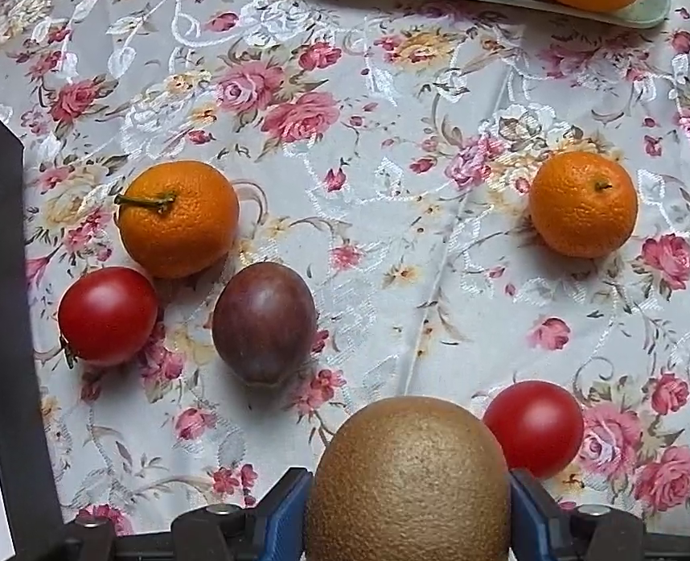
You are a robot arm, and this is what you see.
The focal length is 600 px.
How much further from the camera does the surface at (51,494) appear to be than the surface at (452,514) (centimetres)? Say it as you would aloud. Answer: eight centimetres
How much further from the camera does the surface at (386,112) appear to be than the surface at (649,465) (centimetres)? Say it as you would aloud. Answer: four centimetres
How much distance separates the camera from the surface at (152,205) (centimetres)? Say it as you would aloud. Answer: nineteen centimetres
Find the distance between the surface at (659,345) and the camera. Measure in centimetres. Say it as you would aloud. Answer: twenty centimetres
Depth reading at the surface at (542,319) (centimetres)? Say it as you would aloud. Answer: twenty-one centimetres
